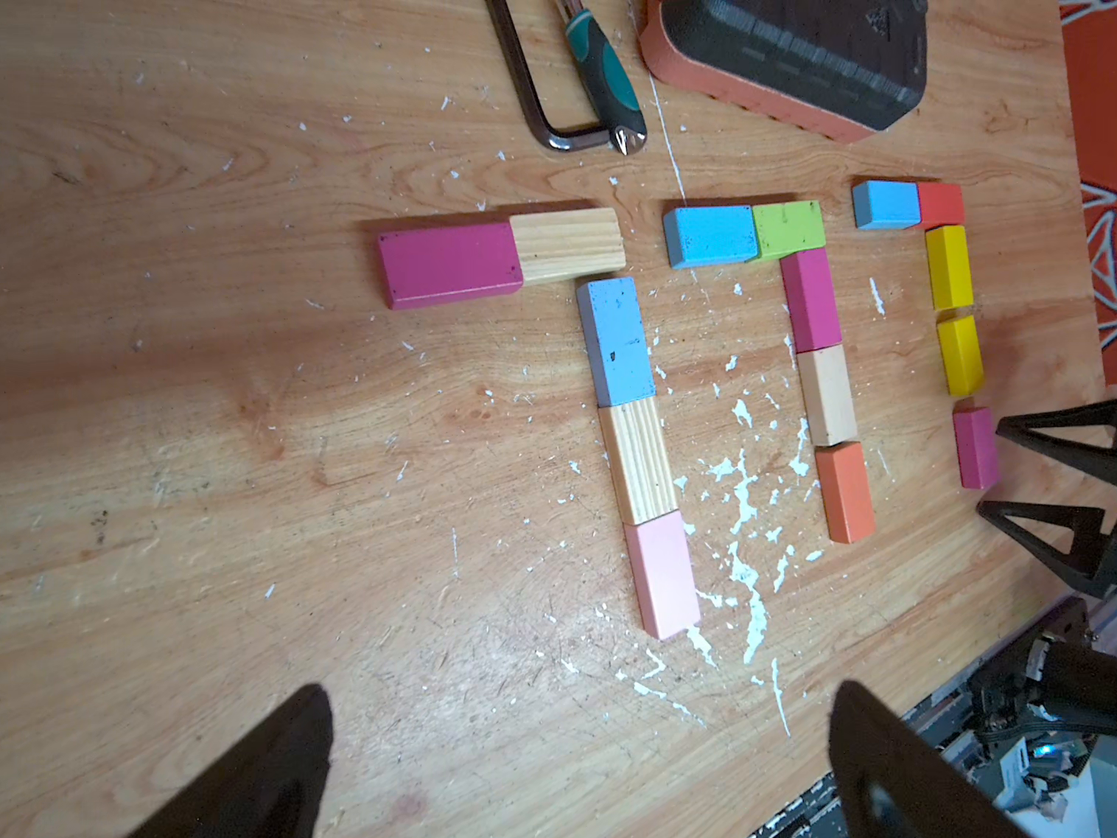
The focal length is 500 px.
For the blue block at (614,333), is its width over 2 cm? Yes.
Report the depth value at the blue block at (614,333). 25.6 cm.
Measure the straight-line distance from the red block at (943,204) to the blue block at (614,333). 33.4 cm.
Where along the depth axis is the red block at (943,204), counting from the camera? 39.9 cm.
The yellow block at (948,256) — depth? 39.3 cm.
